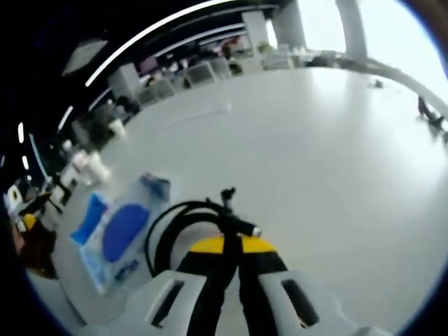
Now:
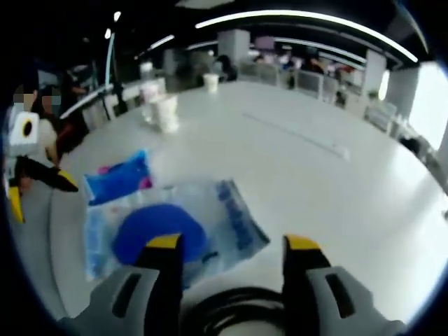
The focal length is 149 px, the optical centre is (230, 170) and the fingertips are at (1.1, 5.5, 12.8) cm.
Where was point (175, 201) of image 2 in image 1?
[123, 204]
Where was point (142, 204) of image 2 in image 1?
[108, 220]
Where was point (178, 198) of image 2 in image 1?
[123, 202]
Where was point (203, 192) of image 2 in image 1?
[134, 188]
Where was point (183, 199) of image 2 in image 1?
[126, 200]
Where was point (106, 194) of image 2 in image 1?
[87, 235]
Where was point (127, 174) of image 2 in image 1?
[93, 215]
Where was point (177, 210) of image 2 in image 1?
[125, 206]
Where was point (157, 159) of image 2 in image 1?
[106, 197]
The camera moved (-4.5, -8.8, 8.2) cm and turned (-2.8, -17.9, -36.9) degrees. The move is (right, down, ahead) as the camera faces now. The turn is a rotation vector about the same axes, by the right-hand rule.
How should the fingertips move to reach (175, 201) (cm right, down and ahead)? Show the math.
Same point in image 1: (123, 204)
Lens distortion: too large to triangulate
Depth by eye ≈ 16.7 cm
Right of the camera ≈ -6.5 cm
Down from the camera ≈ 3.8 cm
Offset = (right, down, depth) − fingertips = (-6.5, 3.8, 16.7) − (1.1, 5.5, 12.8) = (-7.6, -1.7, 3.9) cm
Between the fingers? no
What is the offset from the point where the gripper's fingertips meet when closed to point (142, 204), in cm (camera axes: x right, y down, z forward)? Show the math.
Same point in image 1: (108, 220)
Lens distortion: too large to triangulate
Depth by eye ≈ 15.9 cm
Right of the camera ≈ -10.9 cm
Down from the camera ≈ 4.3 cm
Offset = (right, down, depth) − fingertips = (-10.9, 4.3, 15.9) − (1.1, 5.5, 12.8) = (-12.0, -1.2, 3.1) cm
Between the fingers? no
